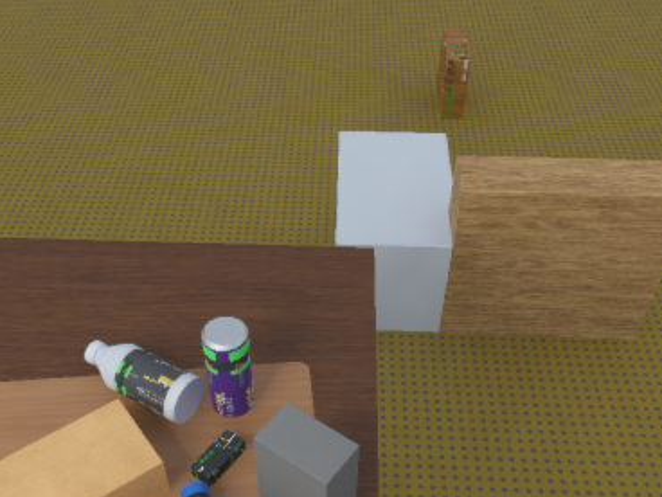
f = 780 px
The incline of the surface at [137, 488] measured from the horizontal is 89 deg.
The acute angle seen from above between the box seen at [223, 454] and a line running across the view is 55 deg.
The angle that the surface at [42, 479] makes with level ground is 0 deg.
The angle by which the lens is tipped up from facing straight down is 49 deg.
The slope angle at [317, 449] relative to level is 0 deg.
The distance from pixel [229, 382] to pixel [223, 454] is 8 centimetres.
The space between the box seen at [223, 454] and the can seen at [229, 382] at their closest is 3 centimetres.
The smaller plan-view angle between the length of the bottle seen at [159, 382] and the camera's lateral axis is 30 deg.
